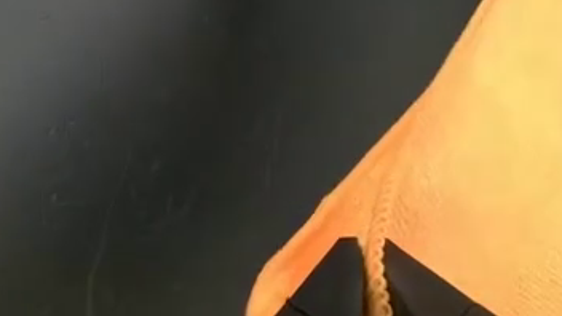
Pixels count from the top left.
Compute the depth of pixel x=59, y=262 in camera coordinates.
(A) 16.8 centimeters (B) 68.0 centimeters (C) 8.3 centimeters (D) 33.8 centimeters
A
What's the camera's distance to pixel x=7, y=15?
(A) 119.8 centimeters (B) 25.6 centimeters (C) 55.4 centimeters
B
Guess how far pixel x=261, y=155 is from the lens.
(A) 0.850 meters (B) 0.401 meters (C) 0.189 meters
C
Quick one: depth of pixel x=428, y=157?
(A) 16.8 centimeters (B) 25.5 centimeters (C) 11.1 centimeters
A
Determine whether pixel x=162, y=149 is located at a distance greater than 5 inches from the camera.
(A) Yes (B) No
A
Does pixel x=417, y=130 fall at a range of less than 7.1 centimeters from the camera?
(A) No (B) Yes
A
